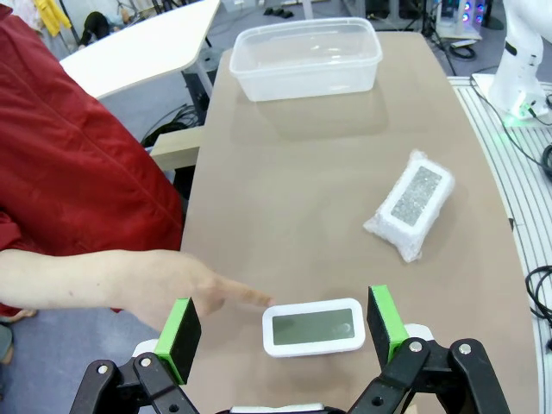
Depth-wise, of the bubble-wrapped clock at (410, 204) and point (270, 140), the nearer is the bubble-wrapped clock at (410, 204).
Measured from the camera, the bare white clock at (312, 326) is 40 centimeters away.
The range from the camera to point (435, 69) is 67 centimeters.
The camera is separated from point (247, 11) by 286 centimeters.
Ranking point (531, 64) and point (34, 90) by depth, the farther comes out as point (531, 64).
In this image, the depth of point (299, 325) is roughly 40 centimeters.
The distance between the lens and point (377, 102) is 64 centimeters.
As the crow flies, the bare white clock at (312, 326) to the bubble-wrapped clock at (410, 204) is 23 centimeters.
